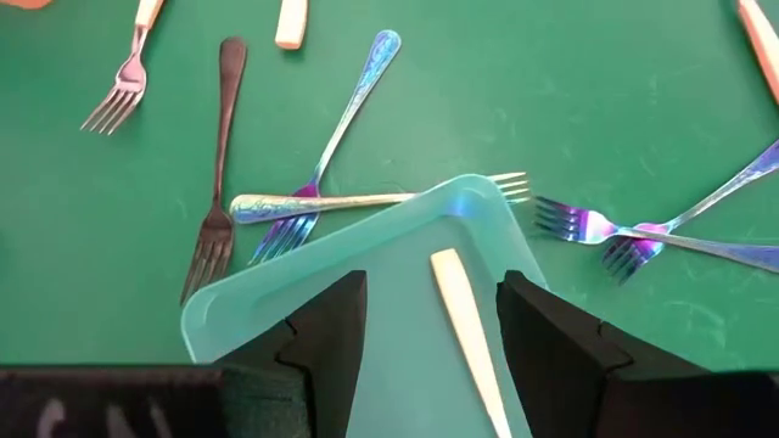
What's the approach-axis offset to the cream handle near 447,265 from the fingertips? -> Roughly 14.5 cm
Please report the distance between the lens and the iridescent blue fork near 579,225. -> Roughly 28.0 cm
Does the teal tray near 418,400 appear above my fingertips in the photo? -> No
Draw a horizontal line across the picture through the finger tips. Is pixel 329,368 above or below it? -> Below
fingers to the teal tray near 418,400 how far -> Roughly 17.2 cm
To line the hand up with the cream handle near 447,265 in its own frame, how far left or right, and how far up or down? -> Right by 2.6 cm, down by 6.7 cm
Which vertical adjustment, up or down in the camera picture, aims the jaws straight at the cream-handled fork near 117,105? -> Up
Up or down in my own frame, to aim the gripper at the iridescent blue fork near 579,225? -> Down
